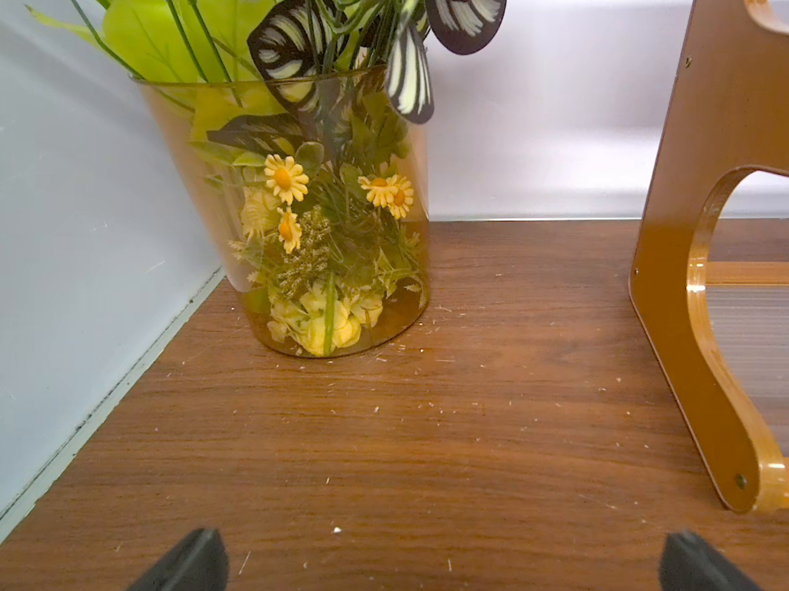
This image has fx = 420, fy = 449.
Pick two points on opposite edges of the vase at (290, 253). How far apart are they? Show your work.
Actual size ≈ 16.7 cm
Opposite edges: (279, 82), (297, 355)
Size in the image = √((297 − 279)² + (355 − 82)²) = 274 px
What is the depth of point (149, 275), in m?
0.35
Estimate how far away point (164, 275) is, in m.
0.36
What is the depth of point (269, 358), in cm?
30.4
